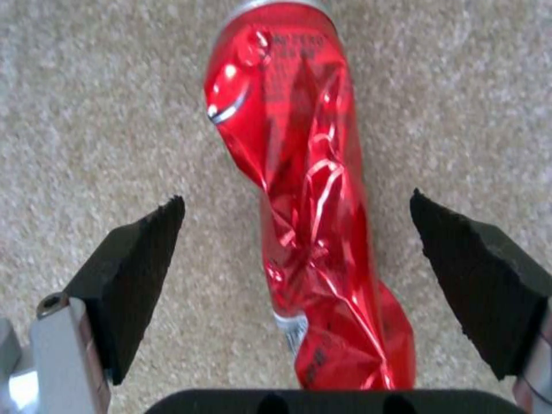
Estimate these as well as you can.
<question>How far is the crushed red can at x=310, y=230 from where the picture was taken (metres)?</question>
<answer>0.100 metres, roughly.</answer>
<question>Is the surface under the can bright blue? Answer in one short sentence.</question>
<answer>No, it is a speckled beige-grey.</answer>
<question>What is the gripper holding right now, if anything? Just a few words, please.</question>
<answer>Nothing, its jaws are open</answer>
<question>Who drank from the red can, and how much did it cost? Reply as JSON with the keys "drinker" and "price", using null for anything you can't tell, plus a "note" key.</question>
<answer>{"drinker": null, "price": null, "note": "The photo doesn't show who drank from the can or what it cost."}</answer>
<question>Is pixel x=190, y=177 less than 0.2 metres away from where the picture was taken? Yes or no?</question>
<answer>yes</answer>
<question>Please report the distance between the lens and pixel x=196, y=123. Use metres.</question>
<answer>Its depth is about 0.149 metres.</answer>
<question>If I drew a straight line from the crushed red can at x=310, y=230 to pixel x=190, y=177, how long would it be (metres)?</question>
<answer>Best guess: 0.081 metres.</answer>
